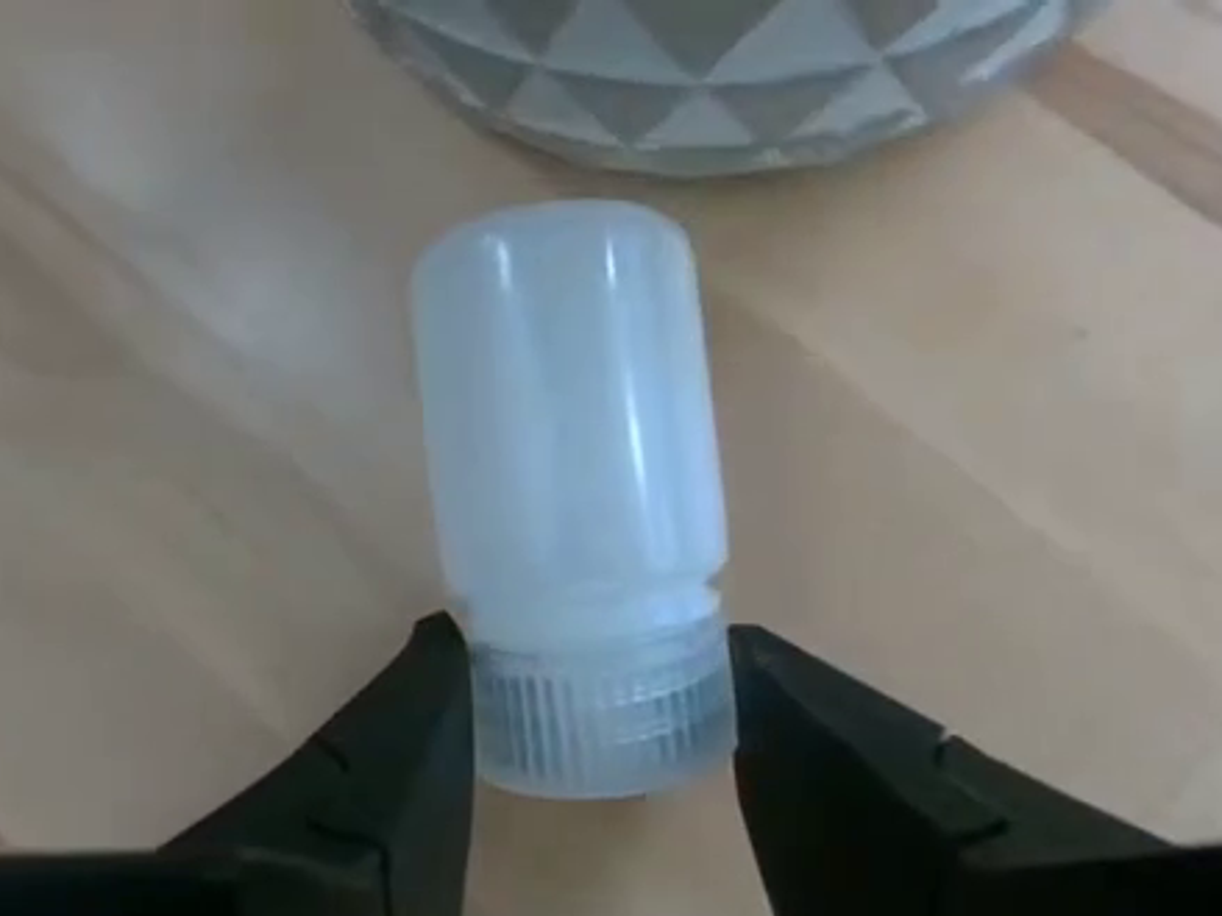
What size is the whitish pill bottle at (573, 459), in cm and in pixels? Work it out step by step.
Actual size ≈ 6.5 cm
Opposite edges: (541, 203), (616, 797)
Size in pixels = √((616 - 541)² + (797 - 203)²) = 599 px
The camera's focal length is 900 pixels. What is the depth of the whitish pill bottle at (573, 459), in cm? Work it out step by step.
Distance from the camera = focal length · actual size / size in pixels = 900 · 6.5 / 599 = 9.8 cm
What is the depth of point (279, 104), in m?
0.143
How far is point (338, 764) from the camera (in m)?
0.070
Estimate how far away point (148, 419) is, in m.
0.144
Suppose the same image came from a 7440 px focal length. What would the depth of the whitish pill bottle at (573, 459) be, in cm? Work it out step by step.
Distance from the camera = focal length · actual size / size in pixels = 7440 · 6.5 / 599 = 80.7 cm
